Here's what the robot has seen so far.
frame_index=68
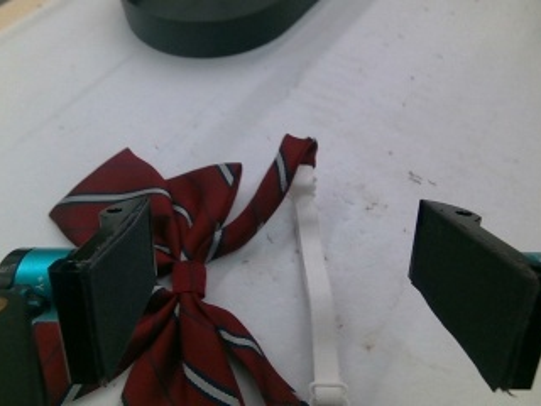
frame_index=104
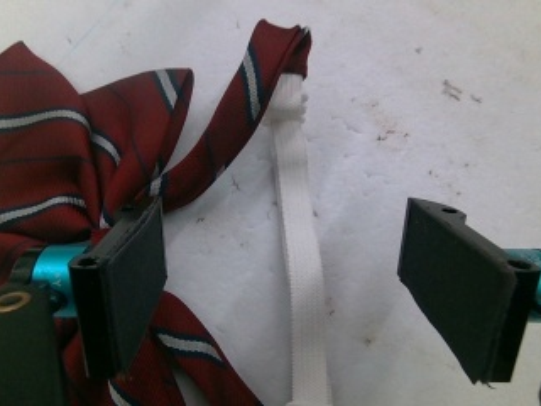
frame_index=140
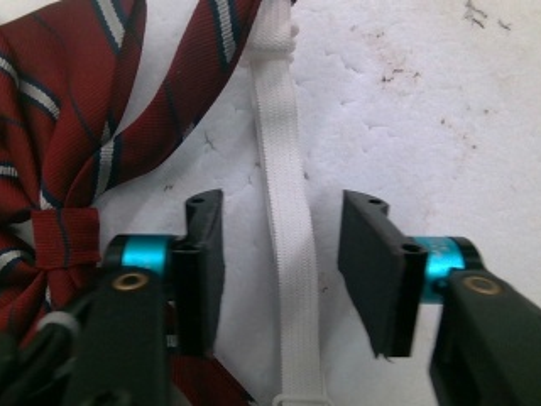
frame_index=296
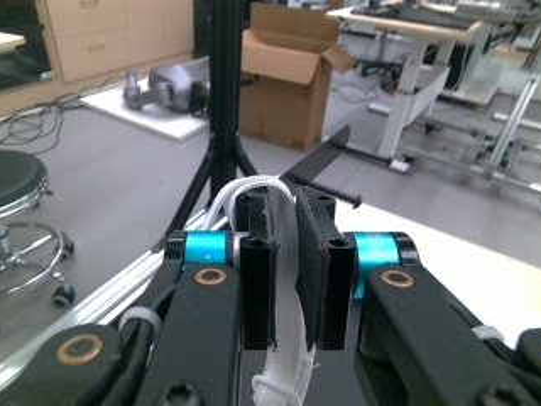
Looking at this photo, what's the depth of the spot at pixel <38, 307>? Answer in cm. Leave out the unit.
106.1
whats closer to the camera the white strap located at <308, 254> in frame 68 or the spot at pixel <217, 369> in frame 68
spot at pixel <217, 369> in frame 68
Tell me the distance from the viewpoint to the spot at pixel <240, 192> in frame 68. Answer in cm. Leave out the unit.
21.3
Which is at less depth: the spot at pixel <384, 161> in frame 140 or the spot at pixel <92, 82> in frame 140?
spot at pixel <92, 82> in frame 140
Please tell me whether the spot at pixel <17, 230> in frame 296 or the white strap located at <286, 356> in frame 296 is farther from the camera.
spot at pixel <17, 230> in frame 296
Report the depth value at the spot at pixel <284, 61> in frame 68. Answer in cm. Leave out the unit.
27.0
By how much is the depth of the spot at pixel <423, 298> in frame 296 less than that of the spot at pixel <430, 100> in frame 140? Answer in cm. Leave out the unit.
5.0
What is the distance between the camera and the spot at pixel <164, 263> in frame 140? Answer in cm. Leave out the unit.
7.4
